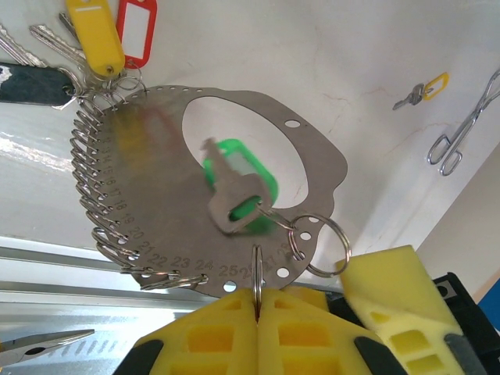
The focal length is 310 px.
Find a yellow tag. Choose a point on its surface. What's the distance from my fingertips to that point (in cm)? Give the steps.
Where the fingertips would meet: pixel (255, 301), depth ≈ 9.4 cm
Yellow tag: pixel (91, 16), depth ≈ 16.6 cm
Forward = object depth − fingertip depth = 16.6 − 9.4 = 7.2 cm
Right of the fingertips ≈ -8.9 cm
Down from the fingertips ≈ -12.8 cm
Total distance = √(forward² + right² + down²) = √(7.2² + (-8.9)² + (-12.8)²) = 17.2 cm
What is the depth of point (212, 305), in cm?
7.8
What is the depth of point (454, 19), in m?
0.348
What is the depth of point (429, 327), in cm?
9.4
